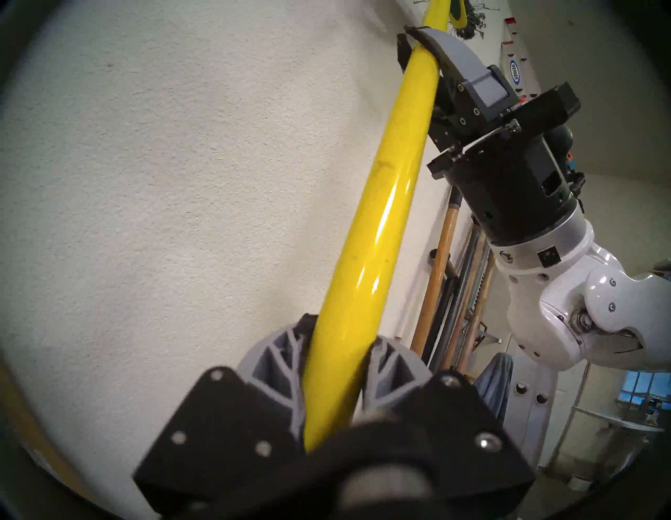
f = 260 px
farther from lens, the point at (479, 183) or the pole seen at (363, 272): the point at (479, 183)
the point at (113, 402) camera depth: 23 cm
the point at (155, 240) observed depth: 25 cm
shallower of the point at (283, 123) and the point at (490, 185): the point at (490, 185)
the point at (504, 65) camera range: 111 cm
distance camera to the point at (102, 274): 22 cm
